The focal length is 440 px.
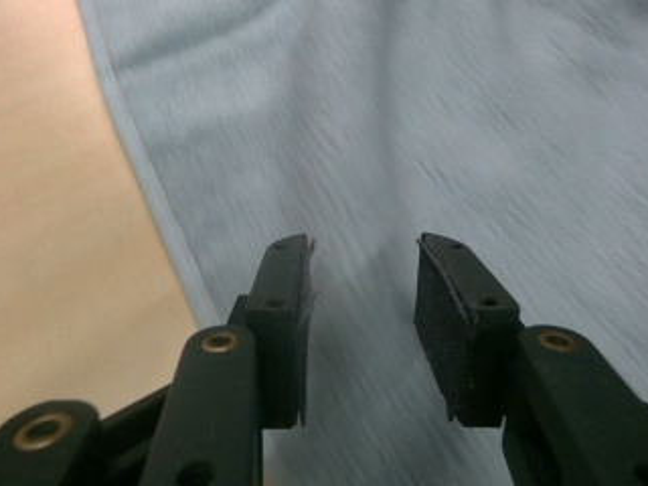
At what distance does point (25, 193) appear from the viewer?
0.15 metres

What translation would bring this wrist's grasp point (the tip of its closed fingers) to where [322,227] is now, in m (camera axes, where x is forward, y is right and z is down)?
(0.036, -0.009, -0.013)

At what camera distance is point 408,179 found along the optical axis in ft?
0.53

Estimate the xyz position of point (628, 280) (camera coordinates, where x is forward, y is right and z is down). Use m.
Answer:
(0.146, 0.102, 0.012)

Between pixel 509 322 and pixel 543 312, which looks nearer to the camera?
pixel 509 322

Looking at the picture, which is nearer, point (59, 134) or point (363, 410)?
point (363, 410)

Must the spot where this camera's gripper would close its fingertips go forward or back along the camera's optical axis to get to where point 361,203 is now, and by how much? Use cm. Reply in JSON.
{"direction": "forward", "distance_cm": 4.0}

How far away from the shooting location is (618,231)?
0.15 metres

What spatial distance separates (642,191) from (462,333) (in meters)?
0.13

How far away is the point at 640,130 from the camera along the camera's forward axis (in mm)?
180

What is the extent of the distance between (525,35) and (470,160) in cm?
8.8

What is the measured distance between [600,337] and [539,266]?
30 mm

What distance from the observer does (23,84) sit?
0.17m

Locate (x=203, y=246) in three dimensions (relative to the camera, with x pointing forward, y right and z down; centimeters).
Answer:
(14.3, -3.9, 0.1)

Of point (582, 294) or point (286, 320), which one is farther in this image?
point (582, 294)

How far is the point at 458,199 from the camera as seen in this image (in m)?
0.16

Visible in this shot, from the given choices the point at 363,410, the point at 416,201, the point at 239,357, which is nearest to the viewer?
the point at 239,357

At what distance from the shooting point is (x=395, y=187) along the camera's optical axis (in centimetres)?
15.9

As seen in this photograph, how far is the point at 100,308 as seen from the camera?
13.1cm

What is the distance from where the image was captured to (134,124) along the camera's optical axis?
16.7 centimetres

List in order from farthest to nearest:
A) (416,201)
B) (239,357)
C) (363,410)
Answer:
(416,201) → (363,410) → (239,357)

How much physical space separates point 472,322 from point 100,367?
10.2cm

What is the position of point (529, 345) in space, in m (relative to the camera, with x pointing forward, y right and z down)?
(0.069, 0.033, 0.016)

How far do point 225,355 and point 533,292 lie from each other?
105 mm

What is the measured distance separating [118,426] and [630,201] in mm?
179

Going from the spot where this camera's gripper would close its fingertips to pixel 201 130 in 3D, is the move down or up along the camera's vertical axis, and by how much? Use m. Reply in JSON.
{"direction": "up", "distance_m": 0.050}

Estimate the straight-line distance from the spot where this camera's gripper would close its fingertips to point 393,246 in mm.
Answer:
33
